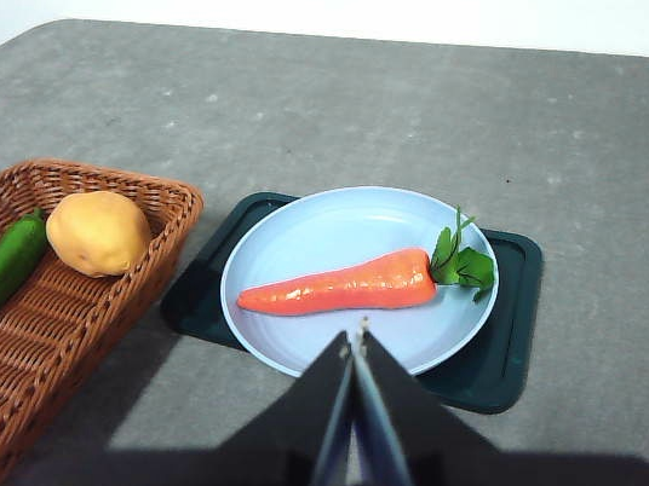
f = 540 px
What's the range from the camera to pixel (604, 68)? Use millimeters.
Close to 632 mm.

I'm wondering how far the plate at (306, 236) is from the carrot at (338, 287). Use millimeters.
~82 mm

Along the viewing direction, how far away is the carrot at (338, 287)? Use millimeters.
The carrot at (338, 287) sits about 378 mm away.

